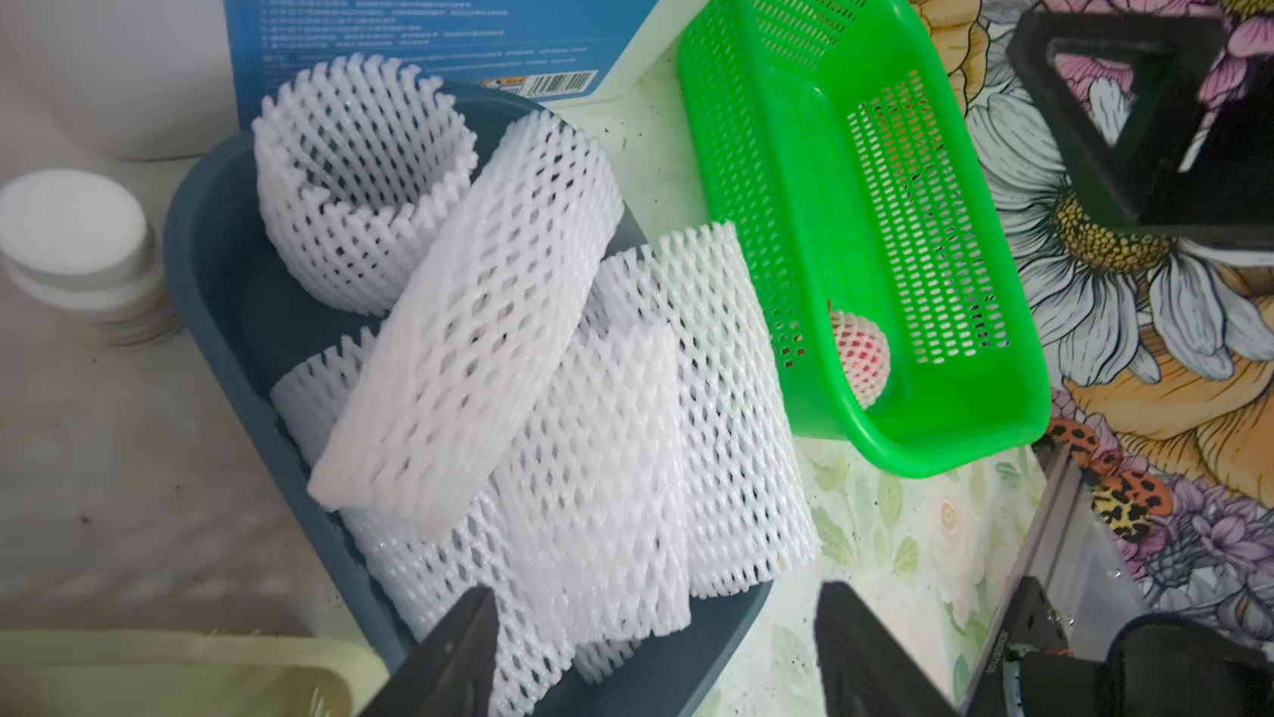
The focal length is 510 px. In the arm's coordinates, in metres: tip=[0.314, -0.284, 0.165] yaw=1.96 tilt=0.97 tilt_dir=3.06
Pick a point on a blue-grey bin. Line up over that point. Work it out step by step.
Blue-grey bin: pixel (219, 267)
Where the gripper would land: (495, 576)
Gap right in the image ≈ -0.098 m
Gap up in the image ≈ 0.093 m
Image right, in the arm's axes = (cos(yaw), sin(yaw)) = (cos(1.96), sin(1.96)) = (-0.379, 0.925)
Image up, in the arm's axes = (-sin(yaw), cos(yaw)) = (-0.925, -0.379)
Move = gap right · image right + gap up · image up = -0.098 · (-0.379, 0.925) + 0.093 · (-0.925, -0.379) = (-0.049, -0.126) m
New position = tip + move = (0.314, -0.284) + (-0.049, -0.126) = (0.265, -0.410) m
Distance to move = √((-0.049)² + (-0.126)²) = 0.135 m
Lined up before the move (within 0.02 m)? 0.135 ≥ 0.02, so no
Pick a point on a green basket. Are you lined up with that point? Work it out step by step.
Green basket: pixel (959, 438)
Where the gripper would land: (495, 576)
Gap right in the image ≈ 0.262 m
Gap up in the image ≈ 0.061 m
Image right, in the arm's axes = (cos(yaw), sin(yaw)) = (cos(1.96), sin(1.96)) = (-0.379, 0.925)
Image up, in the arm's axes = (-sin(yaw), cos(yaw)) = (-0.925, -0.379)
Move = gap right · image right + gap up · image up = 0.262 · (-0.379, 0.925) + 0.061 · (-0.925, -0.379) = (-0.156, 0.219) m
New position = tip + move = (0.314, -0.284) + (-0.156, 0.219) = (0.158, -0.065) m
Distance to move = √((-0.156)² + 0.219²) = 0.269 m
Lined up (within 0.02 m)? 0.269 ≥ 0.02, so no
